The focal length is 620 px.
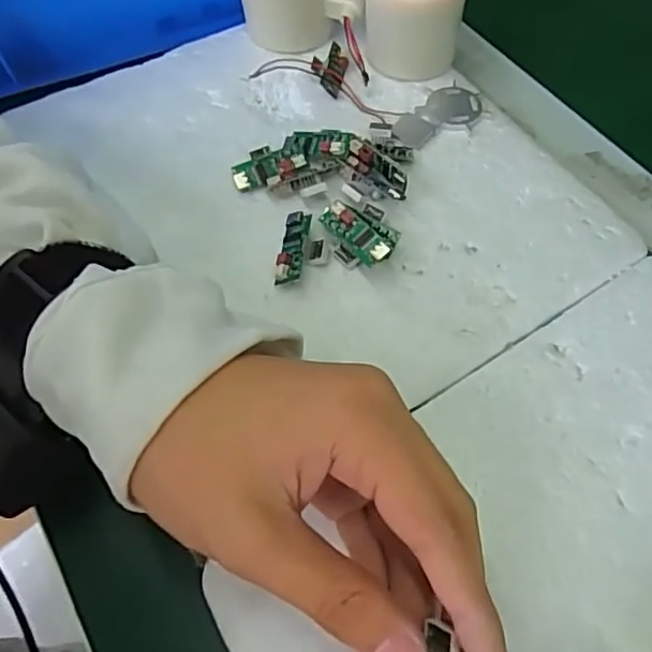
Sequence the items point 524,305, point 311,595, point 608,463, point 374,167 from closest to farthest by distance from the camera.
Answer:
point 311,595, point 608,463, point 524,305, point 374,167

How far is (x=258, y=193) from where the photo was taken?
1.048 ft

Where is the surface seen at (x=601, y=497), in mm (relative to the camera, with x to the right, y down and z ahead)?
(108, 67, 241)

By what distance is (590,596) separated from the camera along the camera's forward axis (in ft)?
0.735

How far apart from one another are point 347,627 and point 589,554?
0.099 metres

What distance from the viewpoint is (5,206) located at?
0.244m

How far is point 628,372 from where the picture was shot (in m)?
0.263

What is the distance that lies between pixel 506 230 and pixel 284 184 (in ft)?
0.376

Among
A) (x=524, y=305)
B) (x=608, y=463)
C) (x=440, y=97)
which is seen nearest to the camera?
(x=608, y=463)

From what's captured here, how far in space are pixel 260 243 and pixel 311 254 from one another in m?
0.026

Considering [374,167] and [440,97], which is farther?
[440,97]

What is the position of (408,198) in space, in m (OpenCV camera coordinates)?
(0.042, -0.066, 0.314)

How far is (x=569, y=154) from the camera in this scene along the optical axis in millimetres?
341

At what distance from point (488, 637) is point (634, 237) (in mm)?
208

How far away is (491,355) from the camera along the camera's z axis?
274 mm

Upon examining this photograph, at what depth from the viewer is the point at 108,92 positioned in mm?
369

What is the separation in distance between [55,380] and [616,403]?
214mm

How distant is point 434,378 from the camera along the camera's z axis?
10.64 inches

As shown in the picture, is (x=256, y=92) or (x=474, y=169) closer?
(x=474, y=169)

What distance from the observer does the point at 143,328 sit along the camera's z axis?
8.49 inches

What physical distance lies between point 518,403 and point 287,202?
0.493 ft

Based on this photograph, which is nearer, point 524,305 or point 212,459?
point 212,459

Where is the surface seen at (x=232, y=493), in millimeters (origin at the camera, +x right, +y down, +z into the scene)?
(-26, 48, 190)
